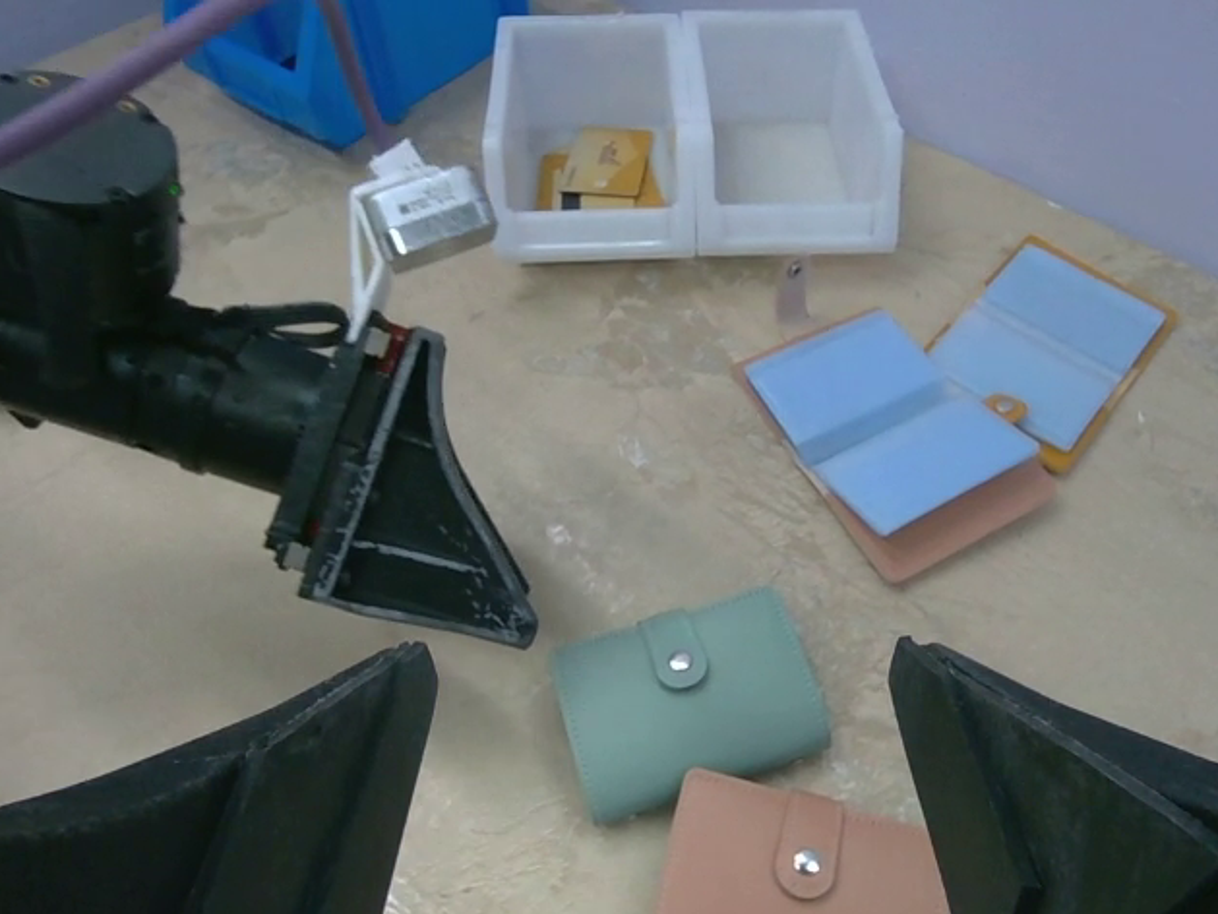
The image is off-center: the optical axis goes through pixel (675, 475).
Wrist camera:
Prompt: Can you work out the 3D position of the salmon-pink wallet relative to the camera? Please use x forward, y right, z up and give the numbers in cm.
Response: [31.1, 4.0, -14.4]

